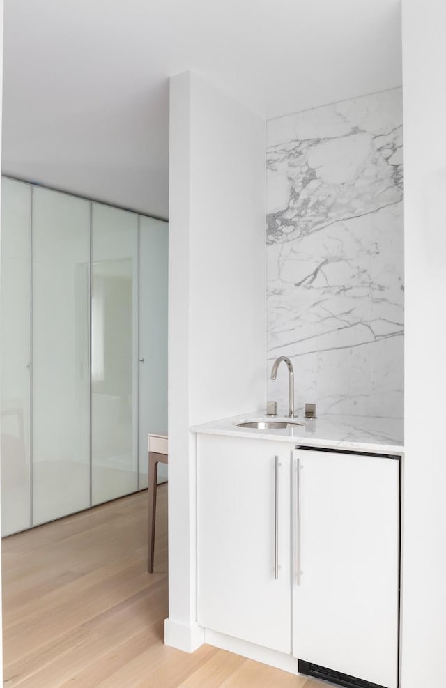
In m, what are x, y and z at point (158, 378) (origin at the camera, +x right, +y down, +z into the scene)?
(-0.59, 0.32, 5.17)

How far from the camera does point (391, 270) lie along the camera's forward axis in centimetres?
265

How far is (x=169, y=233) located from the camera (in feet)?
8.09

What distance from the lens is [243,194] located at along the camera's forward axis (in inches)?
111

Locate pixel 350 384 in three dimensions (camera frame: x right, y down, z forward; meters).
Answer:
(0.63, 0.20, 2.76)

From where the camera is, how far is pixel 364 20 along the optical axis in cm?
208

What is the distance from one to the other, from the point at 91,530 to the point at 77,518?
0.33 metres

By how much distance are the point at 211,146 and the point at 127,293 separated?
2.40 meters

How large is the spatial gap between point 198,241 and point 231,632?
65.5 inches

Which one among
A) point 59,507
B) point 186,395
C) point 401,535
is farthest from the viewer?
point 59,507

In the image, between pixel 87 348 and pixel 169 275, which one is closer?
pixel 169 275

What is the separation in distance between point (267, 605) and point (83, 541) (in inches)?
72.8

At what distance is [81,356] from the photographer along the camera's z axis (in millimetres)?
4391

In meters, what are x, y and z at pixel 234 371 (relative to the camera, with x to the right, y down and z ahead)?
(0.06, 0.14, 2.74)

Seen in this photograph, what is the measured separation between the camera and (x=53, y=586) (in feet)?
10.0

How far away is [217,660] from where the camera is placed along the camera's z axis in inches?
91.5

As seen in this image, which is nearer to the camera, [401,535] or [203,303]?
[401,535]

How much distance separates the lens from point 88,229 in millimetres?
4422

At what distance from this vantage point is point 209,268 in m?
2.55

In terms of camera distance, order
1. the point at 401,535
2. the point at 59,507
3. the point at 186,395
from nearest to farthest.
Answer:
the point at 401,535
the point at 186,395
the point at 59,507

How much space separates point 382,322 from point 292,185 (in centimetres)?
86

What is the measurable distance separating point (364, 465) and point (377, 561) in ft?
1.12

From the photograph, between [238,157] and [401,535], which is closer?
[401,535]
